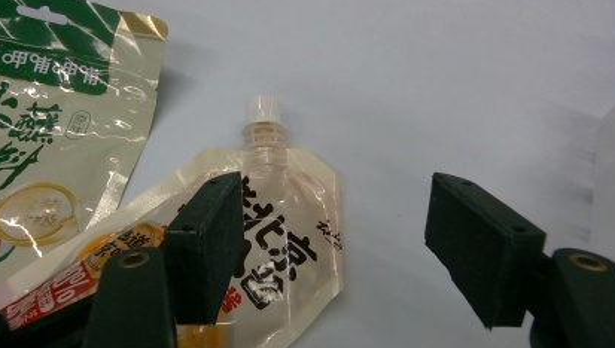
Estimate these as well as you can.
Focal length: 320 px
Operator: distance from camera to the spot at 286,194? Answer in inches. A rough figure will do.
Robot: 6
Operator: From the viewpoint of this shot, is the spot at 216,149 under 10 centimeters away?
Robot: Nope.
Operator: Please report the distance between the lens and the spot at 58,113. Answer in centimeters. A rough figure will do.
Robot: 17
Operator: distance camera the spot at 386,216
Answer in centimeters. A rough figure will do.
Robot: 15
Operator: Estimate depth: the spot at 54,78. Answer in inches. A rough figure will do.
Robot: 7
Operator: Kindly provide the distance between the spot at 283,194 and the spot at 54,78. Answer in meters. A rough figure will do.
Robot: 0.14
